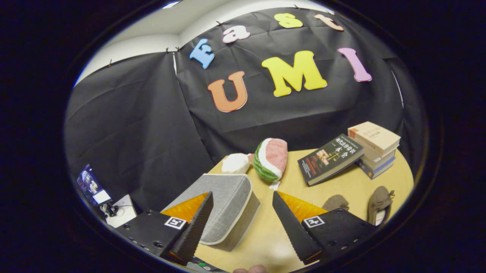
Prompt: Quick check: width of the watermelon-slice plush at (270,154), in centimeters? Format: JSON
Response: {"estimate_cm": 14.5}

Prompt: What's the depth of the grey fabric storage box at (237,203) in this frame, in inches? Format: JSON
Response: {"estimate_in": 11.2}

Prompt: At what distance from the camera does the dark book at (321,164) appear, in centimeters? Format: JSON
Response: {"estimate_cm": 41.6}

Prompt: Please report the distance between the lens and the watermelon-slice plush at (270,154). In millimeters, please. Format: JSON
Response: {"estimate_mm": 522}

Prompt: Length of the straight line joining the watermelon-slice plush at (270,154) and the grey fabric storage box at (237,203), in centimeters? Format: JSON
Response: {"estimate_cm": 29.7}

